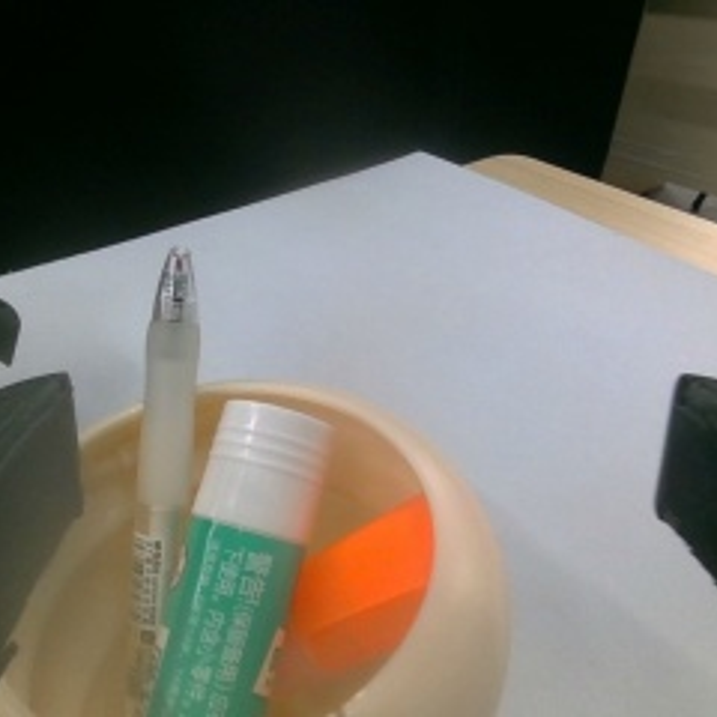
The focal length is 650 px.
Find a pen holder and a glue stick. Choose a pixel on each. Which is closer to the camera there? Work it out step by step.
Pen holder: at (434, 676), depth ≈ 9.5 cm
Glue stick: at (255, 503), depth ≈ 12.8 cm
Compare the depths: 9.5 < 12.8
Closer: pen holder
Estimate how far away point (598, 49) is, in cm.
106.4
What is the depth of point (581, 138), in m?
1.147
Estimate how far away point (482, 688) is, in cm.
10.1
